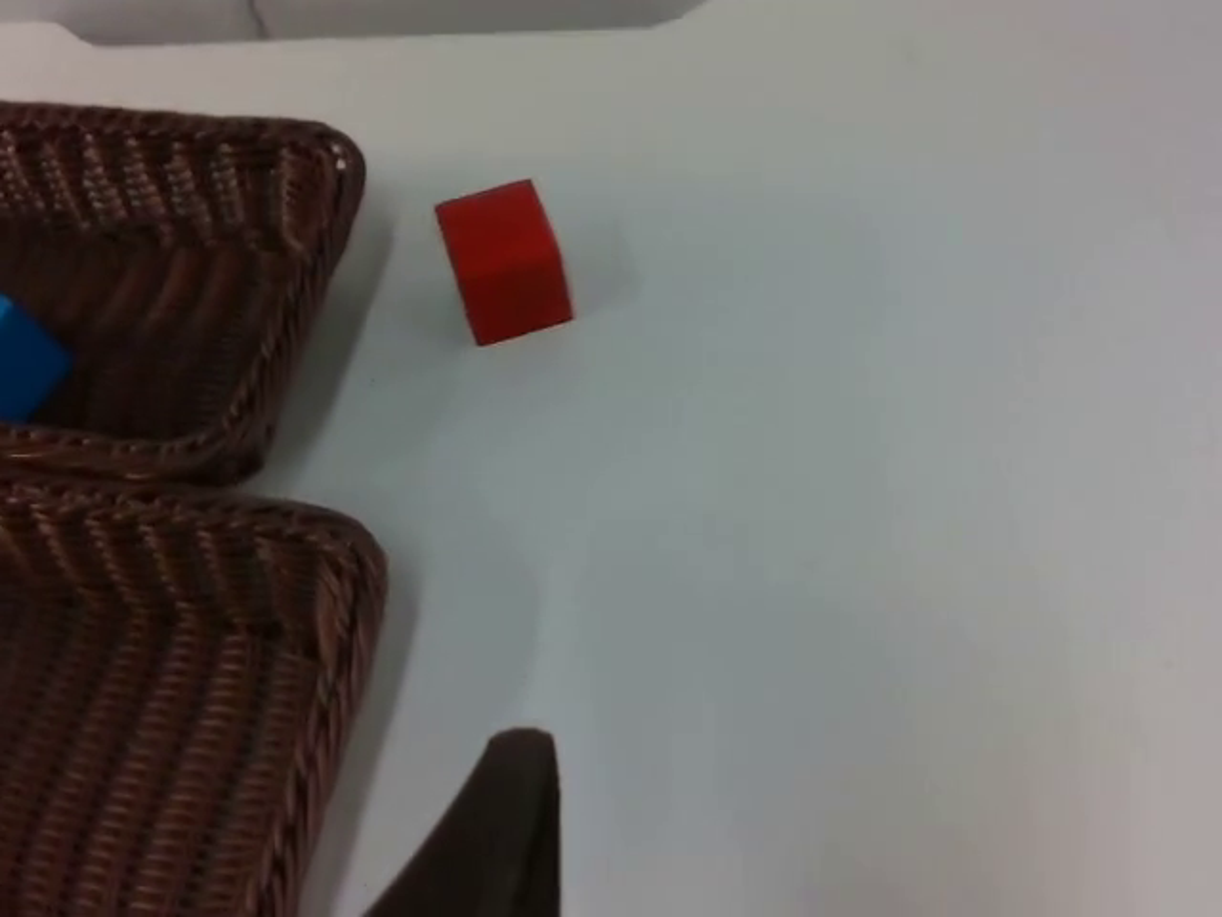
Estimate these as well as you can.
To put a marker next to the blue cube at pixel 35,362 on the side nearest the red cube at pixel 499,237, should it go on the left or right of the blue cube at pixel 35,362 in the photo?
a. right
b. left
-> a
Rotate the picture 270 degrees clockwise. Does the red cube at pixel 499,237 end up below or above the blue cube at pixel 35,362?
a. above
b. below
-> a
